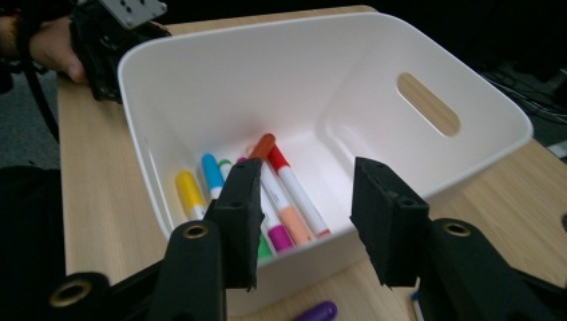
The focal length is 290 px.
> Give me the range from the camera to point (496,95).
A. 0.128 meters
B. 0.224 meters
B. 0.224 meters
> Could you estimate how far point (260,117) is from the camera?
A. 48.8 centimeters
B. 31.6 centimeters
B. 31.6 centimeters
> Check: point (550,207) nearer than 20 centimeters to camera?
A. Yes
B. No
B. No
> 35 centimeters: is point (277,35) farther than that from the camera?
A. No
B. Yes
A. No
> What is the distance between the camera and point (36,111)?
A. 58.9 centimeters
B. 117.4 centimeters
B. 117.4 centimeters
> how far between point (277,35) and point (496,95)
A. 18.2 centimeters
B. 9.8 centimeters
A. 18.2 centimeters
